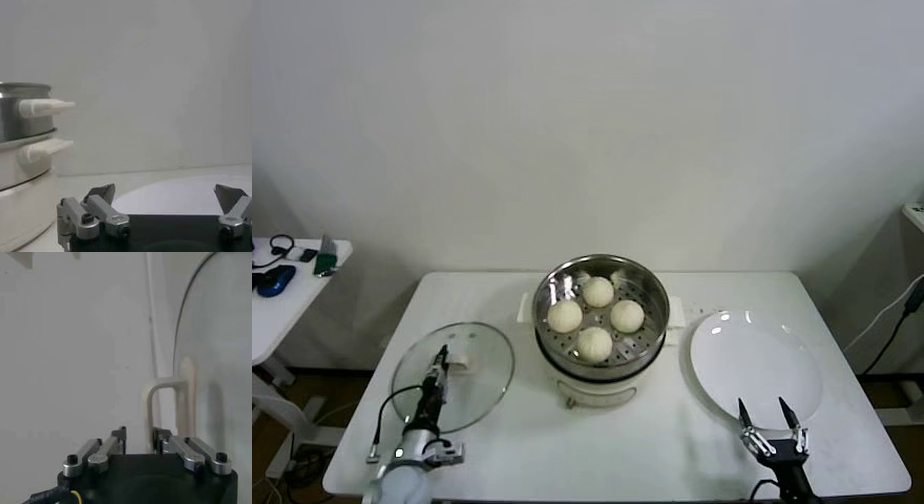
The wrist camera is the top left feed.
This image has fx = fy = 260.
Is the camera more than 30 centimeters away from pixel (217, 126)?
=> Yes
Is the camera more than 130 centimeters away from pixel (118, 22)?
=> No
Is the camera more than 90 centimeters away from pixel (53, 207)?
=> No
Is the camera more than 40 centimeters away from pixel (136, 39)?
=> Yes
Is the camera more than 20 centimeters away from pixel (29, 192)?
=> Yes
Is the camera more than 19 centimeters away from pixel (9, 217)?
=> Yes
